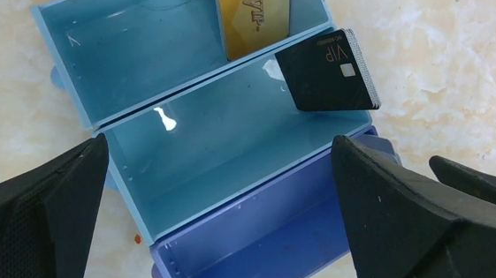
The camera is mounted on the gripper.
Prompt: Hit the black card at <323, 64> sideways toward the nearest side edge of the frame. Which way is that, right or left? Return JSON.
Response: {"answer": "right"}

Prompt: Which direction, left or right, would you tug the black card at <323, 64> to get it farther from the middle of the image? Return JSON.
Response: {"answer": "right"}

